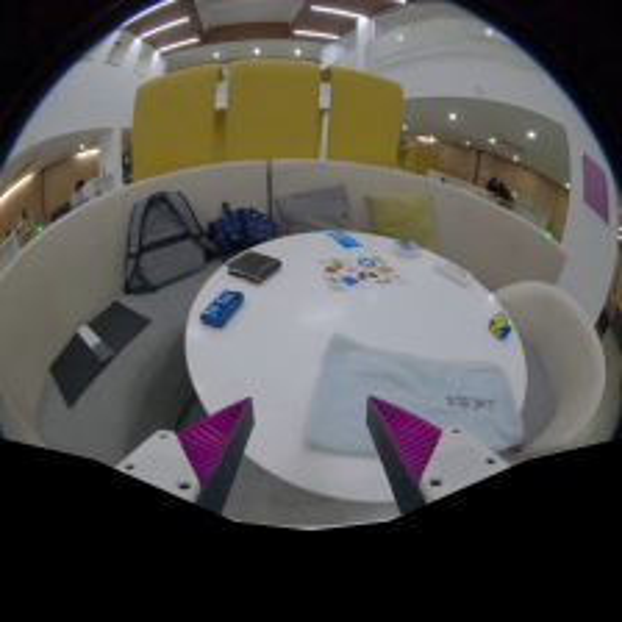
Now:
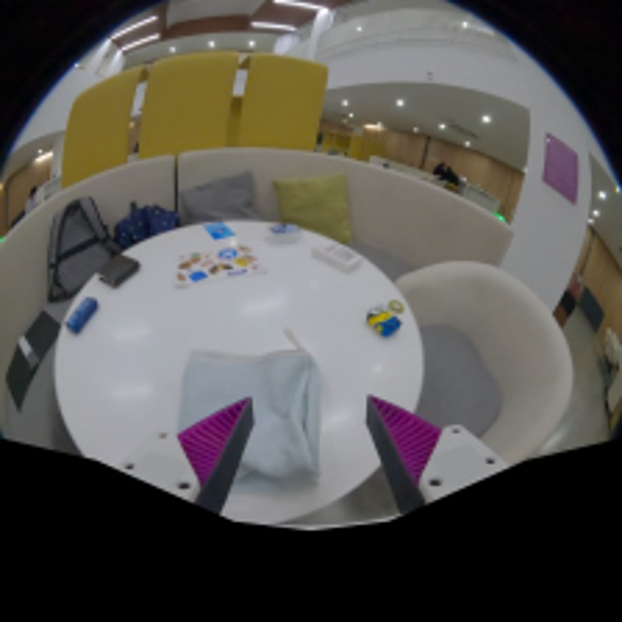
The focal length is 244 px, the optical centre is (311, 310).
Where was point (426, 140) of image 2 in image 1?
[477, 153]
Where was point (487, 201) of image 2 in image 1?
[537, 217]
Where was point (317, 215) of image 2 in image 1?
[407, 231]
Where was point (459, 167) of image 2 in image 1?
[510, 182]
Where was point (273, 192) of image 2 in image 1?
[365, 206]
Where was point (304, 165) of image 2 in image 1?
[393, 182]
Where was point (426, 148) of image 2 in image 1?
[478, 162]
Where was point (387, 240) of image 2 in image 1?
[466, 258]
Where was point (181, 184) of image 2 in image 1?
[276, 190]
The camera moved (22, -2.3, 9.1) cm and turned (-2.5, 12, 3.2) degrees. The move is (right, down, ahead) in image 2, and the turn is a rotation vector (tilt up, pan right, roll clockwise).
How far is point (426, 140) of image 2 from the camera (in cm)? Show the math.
Match in image 1: (477, 153)
Lens distortion: too large to triangulate
Depth by eye ≈ 603.6 cm
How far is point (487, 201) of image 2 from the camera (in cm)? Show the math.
Match in image 1: (537, 217)
Lens distortion: too large to triangulate
Depth by eye ≈ 528.8 cm
